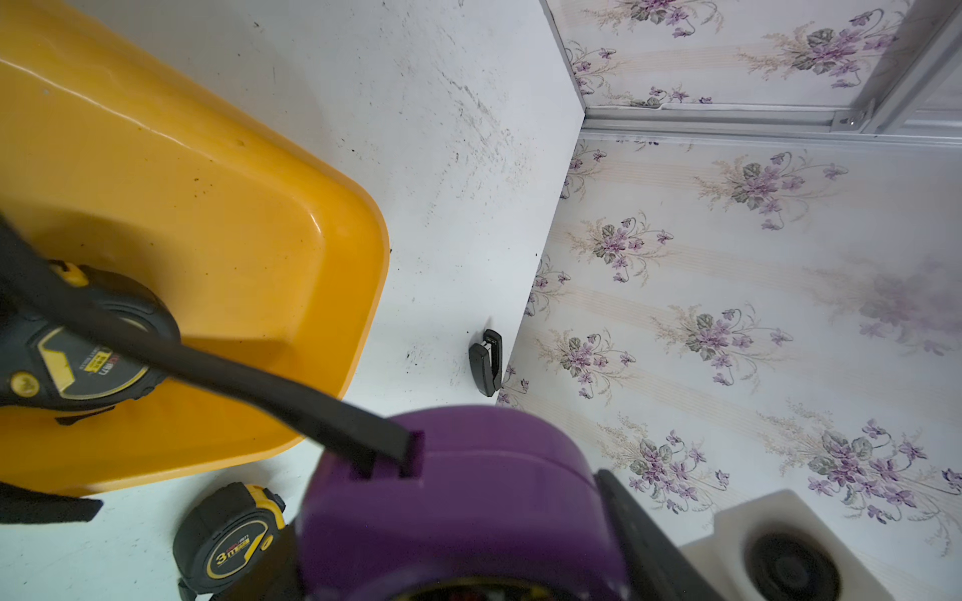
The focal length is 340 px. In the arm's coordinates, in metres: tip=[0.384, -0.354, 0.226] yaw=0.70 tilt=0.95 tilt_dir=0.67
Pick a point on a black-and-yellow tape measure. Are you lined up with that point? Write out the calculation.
Black-and-yellow tape measure: pixel (228, 529)
Going straight down, the gripper lands at: (190, 286)
Offset right in the image ≈ -0.038 m (as if seen from straight overhead; perspective puts the point's pixel right of the landing spot)
Offset up in the image ≈ -0.148 m
Image right, in the arm's axes = (cos(yaw), sin(yaw)) = (cos(0.70), sin(0.70)) = (0.765, 0.644)
Image up, in the arm's axes = (-sin(yaw), cos(yaw)) = (-0.644, 0.765)
Move = offset right × image right + offset up × image up = -0.038 × (0.765, 0.644) + (-0.148) × (-0.644, 0.765) = (0.066, -0.138) m
Goal = tip + move = (0.384, -0.354) + (0.066, -0.138) = (0.450, -0.492) m
Length of the move = √(0.066² + (-0.138)²) = 0.153 m
Lined up (within 0.02 m)? 0.153 ≥ 0.02, so no
